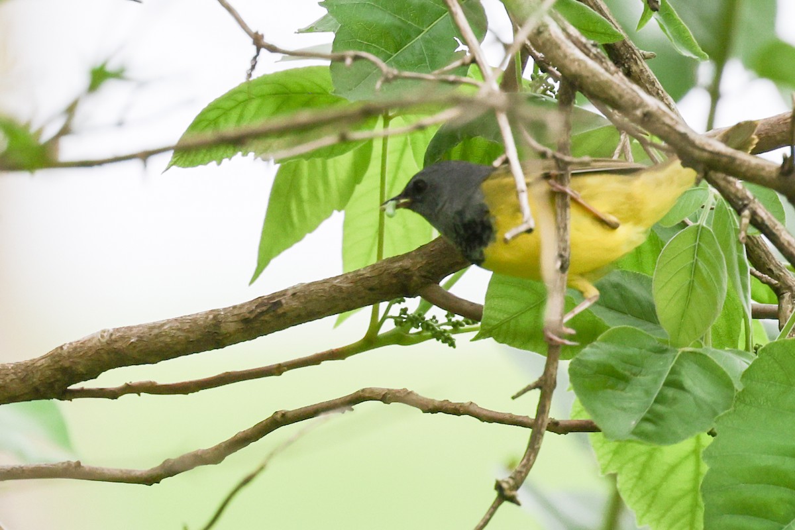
Q1. Quick check: the bird at x=591, y=223 wider than 0.03 m?
A1. Yes.

Q2. How long is the serrated leaf at x=373, y=199, measured along its longest visible side? (Unit: metres) Digits only.
A2. 0.078

Q3. Can I get the width of the leaf stem at x=381, y=226? (Unit: metres) Digits only.
A3. 0.002

Q4. Judging from the image, how far is the bird at x=591, y=223 from the leaf stem at x=381, y=226? (Unit: metres) Digits only.
A4. 0.073

Q5. In the real world, how wide is the serrated leaf at x=373, y=199? (Unit: metres) Digits only.
A5. 0.031

